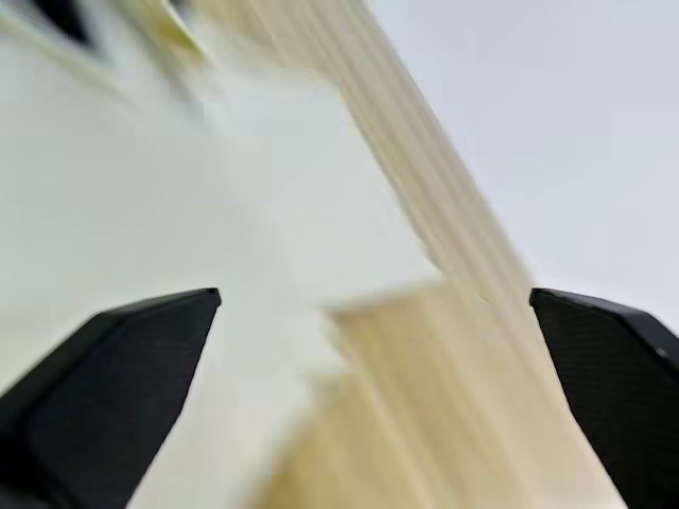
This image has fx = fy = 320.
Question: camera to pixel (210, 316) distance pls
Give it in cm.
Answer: roughly 9.4 cm

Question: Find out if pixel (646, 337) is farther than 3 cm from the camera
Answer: yes

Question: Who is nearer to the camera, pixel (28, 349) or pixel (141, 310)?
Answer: pixel (141, 310)

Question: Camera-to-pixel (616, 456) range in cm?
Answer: roughly 6.3 cm

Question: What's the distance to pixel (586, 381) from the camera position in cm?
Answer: roughly 7.4 cm

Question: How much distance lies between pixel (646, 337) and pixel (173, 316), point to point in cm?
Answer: roughly 9.7 cm

